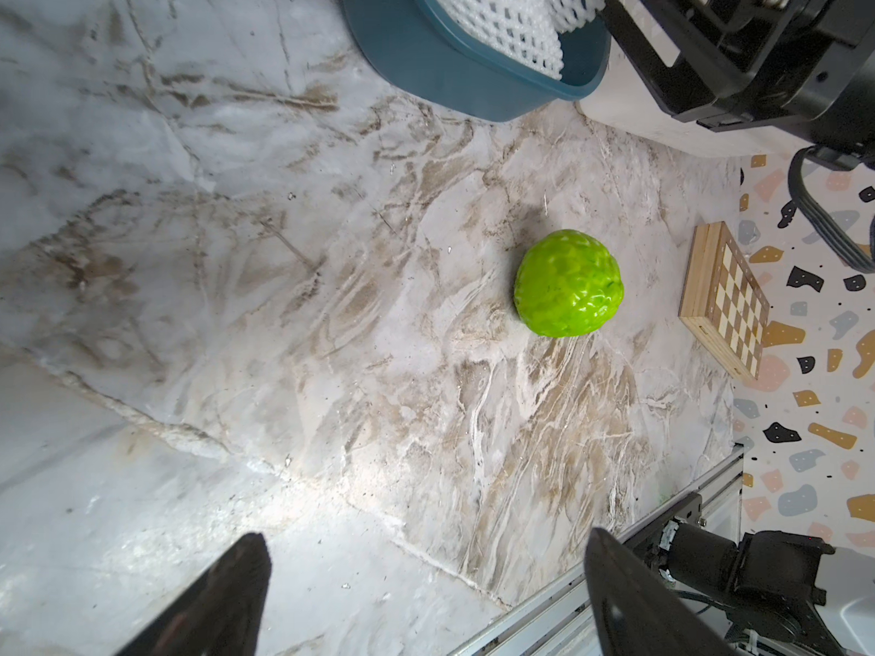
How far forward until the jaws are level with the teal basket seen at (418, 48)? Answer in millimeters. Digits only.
160
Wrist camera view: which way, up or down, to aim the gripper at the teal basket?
up
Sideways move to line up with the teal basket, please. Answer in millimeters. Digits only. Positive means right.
-5
